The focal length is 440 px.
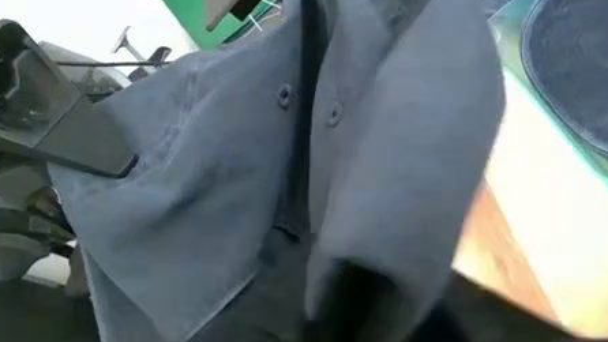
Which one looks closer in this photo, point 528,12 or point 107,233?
point 107,233

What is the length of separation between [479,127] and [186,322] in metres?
0.130

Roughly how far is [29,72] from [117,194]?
0.065 metres

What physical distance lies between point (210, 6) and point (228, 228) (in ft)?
3.400

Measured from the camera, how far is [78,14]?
9.669ft

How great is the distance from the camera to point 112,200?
0.167 meters

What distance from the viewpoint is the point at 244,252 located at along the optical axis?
0.522 ft

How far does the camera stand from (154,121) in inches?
6.93

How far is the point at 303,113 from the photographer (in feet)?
0.479

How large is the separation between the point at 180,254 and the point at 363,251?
0.111 m

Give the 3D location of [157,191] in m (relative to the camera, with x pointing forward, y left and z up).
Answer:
(0.162, 0.053, -0.007)

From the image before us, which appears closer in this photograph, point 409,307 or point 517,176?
point 409,307

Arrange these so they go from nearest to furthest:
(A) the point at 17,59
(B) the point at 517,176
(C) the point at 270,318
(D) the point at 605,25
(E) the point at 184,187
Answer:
(C) the point at 270,318
(E) the point at 184,187
(A) the point at 17,59
(D) the point at 605,25
(B) the point at 517,176

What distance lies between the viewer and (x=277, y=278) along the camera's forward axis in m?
0.079

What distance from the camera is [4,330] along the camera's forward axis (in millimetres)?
1804

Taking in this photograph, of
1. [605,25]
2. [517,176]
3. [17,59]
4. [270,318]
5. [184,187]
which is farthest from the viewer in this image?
[517,176]

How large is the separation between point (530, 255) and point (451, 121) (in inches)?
10.97

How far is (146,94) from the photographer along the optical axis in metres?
0.179

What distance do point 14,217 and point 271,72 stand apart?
79.8cm

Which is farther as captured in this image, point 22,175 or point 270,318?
point 22,175

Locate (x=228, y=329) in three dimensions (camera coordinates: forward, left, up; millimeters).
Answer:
(61, 10, -22)

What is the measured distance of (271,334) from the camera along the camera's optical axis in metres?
0.059

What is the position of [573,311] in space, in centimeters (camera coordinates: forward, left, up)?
(27.1, -17.0, -8.9)
